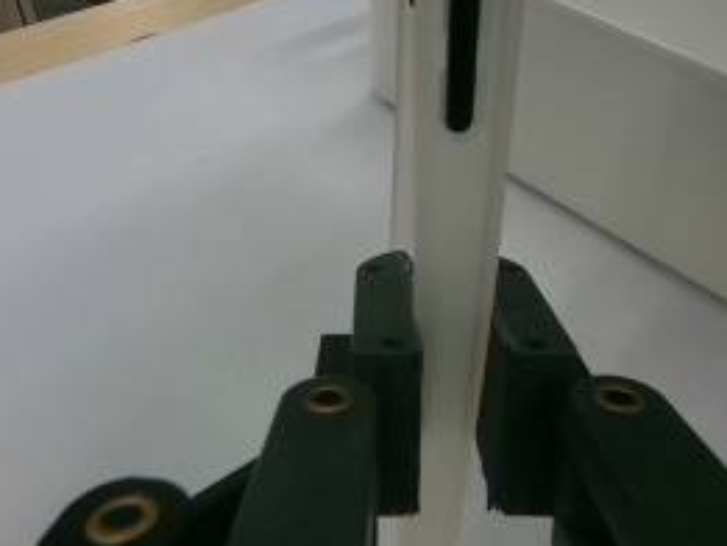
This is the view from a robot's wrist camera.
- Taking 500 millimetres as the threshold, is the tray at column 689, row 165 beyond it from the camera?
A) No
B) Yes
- A
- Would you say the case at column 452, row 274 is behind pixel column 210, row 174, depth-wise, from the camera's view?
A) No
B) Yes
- A
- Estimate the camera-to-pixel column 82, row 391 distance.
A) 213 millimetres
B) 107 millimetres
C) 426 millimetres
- A
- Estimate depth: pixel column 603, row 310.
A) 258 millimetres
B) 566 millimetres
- A
